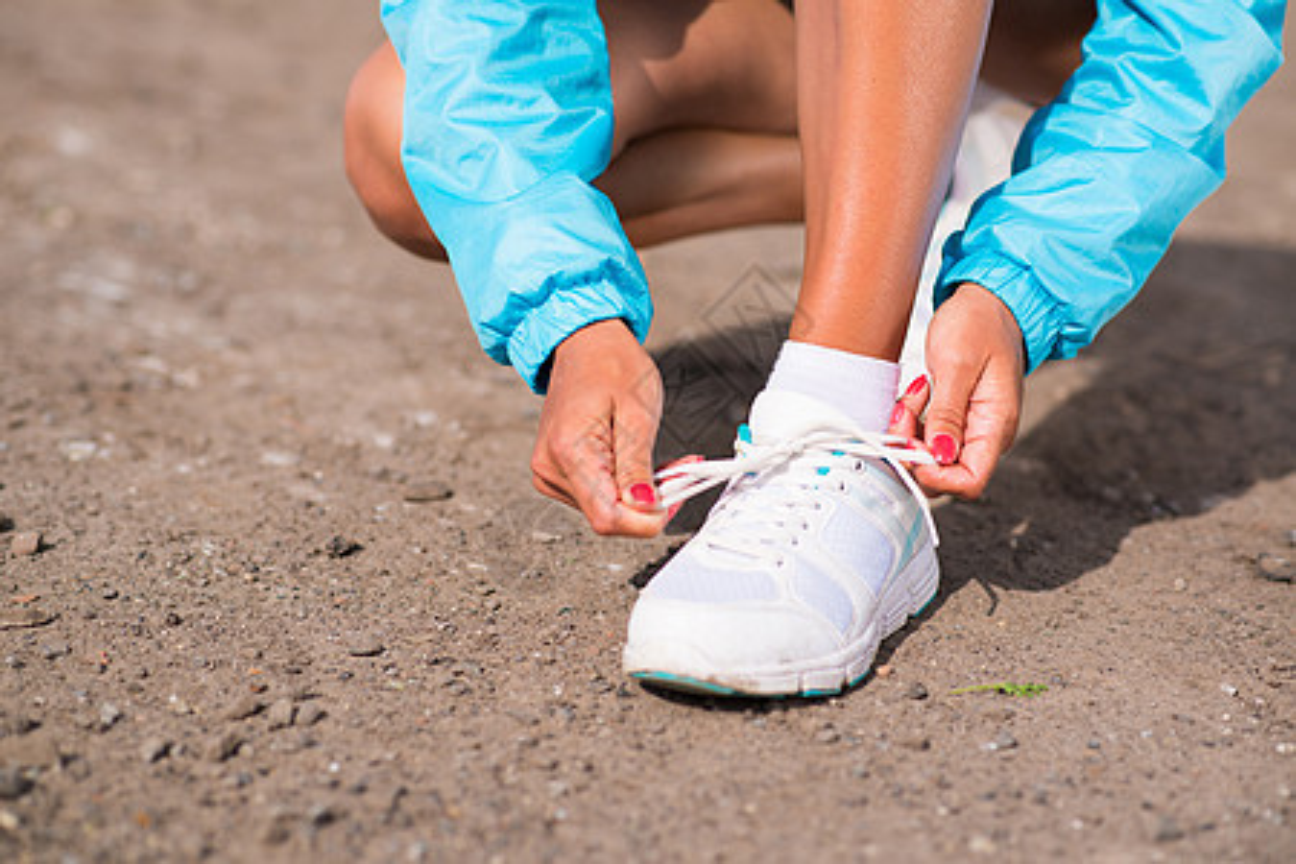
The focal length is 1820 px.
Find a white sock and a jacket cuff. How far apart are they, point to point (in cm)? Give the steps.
White sock: pixel (839, 381), depth ≈ 91.9 cm
Jacket cuff: pixel (577, 315), depth ≈ 90.1 cm
Difference across the image ≈ 13.5 cm
Depth difference = 91.9 - 90.1 = 1.8 cm
Distance = √(difference across the image² + depth difference²) = √(13.5² + 1.8²) = 13.6 cm
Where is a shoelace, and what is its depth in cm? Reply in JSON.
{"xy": [787, 453], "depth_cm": 92.7}
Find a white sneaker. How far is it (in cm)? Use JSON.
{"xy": [790, 560], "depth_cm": 89.2}
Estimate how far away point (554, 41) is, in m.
0.98
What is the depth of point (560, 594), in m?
0.99
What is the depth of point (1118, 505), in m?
1.15
